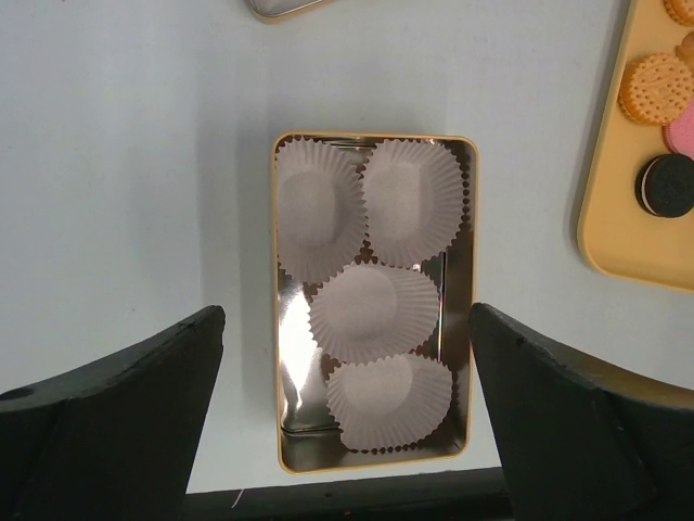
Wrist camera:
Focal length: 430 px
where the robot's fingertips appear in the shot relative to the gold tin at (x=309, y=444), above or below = above
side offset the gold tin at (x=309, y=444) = left 2.3 cm
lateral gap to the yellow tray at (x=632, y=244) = right 21.5 cm
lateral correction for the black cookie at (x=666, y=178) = right
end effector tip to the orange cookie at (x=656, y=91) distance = 29.1 cm
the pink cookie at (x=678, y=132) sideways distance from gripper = right 24.1 cm
